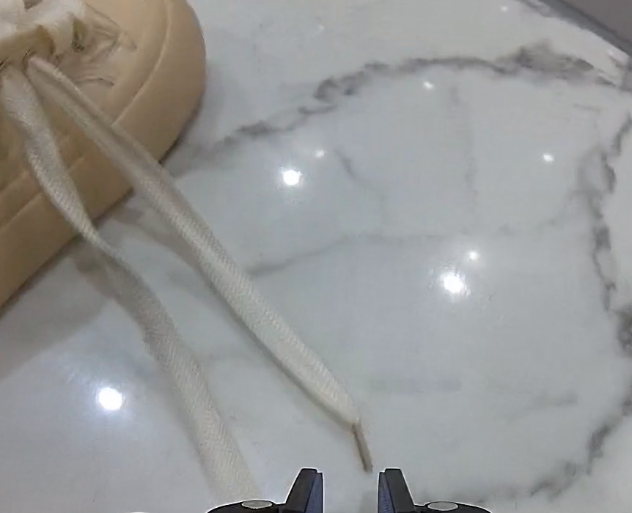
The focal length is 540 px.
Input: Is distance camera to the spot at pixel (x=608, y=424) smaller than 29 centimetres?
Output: yep
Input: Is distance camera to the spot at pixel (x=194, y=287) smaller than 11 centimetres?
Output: nope
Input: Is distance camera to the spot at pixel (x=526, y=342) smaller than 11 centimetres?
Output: nope
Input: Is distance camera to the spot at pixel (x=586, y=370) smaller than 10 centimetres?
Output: nope
